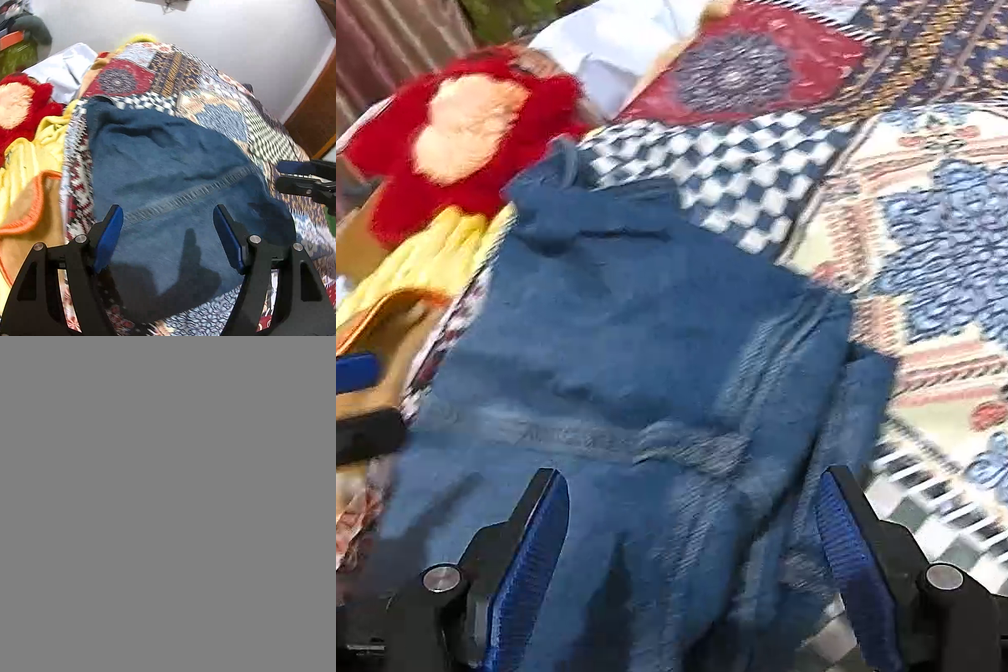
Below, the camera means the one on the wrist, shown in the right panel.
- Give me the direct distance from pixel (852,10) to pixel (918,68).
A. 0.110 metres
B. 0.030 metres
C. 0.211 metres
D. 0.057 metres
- A
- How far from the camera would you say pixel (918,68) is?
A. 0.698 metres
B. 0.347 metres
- B
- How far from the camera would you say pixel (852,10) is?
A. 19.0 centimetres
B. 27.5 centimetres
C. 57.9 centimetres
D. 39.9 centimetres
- D
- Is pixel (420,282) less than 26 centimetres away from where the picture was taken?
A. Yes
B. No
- B
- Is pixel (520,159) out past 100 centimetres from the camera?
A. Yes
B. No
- B
